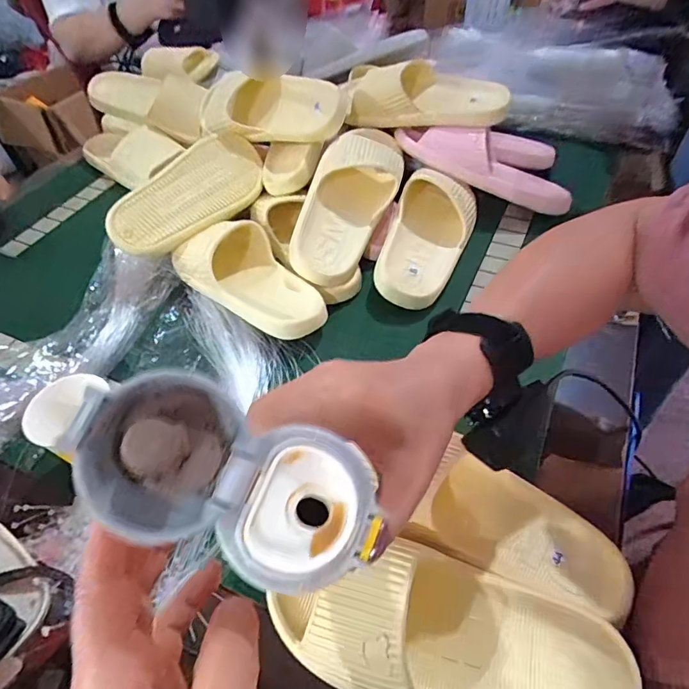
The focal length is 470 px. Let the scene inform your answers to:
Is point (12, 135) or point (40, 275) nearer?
point (40, 275)

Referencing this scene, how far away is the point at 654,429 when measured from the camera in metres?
1.165

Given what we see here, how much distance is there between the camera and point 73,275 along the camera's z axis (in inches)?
26.28

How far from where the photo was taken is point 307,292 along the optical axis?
0.551m

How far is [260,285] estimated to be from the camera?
0.562 meters

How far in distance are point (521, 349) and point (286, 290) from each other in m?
0.326

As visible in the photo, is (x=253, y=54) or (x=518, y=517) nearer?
(x=518, y=517)

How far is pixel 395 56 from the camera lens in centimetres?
86.1

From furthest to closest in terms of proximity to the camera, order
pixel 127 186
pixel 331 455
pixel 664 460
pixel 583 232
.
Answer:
pixel 664 460 → pixel 127 186 → pixel 583 232 → pixel 331 455

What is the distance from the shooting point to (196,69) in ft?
2.762

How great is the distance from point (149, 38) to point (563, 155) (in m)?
0.935

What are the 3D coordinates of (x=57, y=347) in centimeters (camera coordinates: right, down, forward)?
(-32.2, 0.3, 52.6)

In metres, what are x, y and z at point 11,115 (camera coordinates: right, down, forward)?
(-1.360, -0.936, 1.920)

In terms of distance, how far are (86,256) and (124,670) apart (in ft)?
2.115

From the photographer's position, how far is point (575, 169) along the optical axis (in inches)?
28.34

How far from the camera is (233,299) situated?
537 mm

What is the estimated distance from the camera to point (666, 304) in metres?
0.321

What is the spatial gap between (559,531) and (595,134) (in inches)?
27.44

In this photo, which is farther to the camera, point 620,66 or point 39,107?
point 39,107

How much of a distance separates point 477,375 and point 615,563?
0.208 metres

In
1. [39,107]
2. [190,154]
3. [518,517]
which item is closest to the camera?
[518,517]

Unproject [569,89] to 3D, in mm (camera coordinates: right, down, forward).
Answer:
(359, -406, 750)

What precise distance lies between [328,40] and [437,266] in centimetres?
57.8
